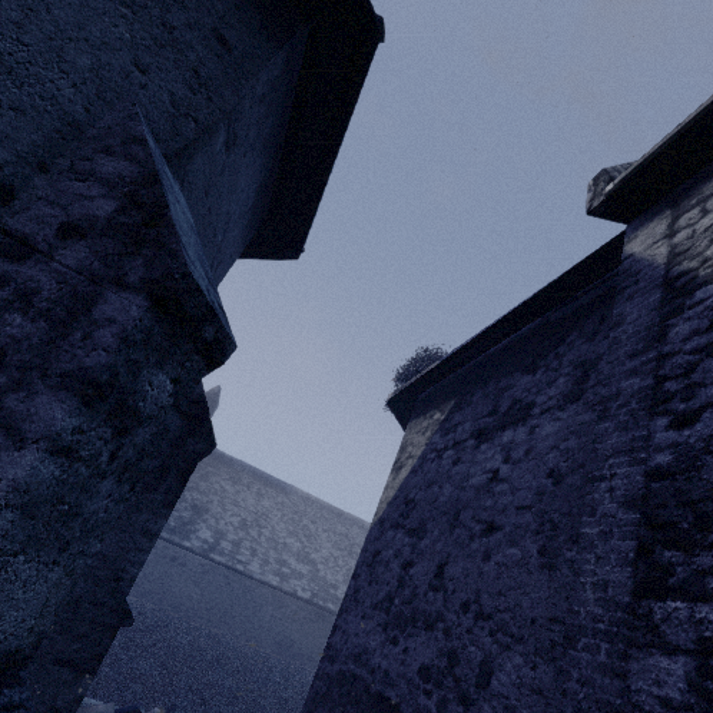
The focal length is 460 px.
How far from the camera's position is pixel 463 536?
5.32m

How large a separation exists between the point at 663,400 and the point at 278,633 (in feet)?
86.2

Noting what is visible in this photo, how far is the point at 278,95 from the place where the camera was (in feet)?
14.9

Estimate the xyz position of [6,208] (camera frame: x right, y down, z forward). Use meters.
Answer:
(-1.82, -0.77, 2.49)

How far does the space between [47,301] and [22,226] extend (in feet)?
1.74

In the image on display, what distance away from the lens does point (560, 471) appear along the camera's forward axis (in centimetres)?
434

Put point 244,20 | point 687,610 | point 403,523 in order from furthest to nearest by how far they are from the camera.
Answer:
point 403,523
point 244,20
point 687,610

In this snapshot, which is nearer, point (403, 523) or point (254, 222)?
point (254, 222)

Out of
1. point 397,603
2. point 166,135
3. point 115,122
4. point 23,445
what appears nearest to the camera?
point 23,445

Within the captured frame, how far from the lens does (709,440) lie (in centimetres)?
233

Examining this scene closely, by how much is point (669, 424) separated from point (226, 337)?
8.64ft

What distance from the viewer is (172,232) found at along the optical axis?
7.68 feet

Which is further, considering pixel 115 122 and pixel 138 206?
pixel 115 122

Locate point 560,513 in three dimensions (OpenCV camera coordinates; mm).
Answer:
(1871, 1435, 4079)

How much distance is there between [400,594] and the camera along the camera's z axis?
6025 mm

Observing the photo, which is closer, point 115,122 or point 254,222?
point 115,122

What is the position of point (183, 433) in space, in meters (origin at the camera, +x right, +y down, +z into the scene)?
(-1.92, 0.87, 5.21)

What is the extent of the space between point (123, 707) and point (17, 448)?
25.8 feet

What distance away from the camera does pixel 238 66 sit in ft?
12.0

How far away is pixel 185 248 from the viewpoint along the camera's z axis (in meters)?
2.39

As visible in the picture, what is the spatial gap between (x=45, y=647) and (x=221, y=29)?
17.9 feet

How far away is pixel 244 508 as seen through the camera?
28.6m

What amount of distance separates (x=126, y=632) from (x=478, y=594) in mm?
12341
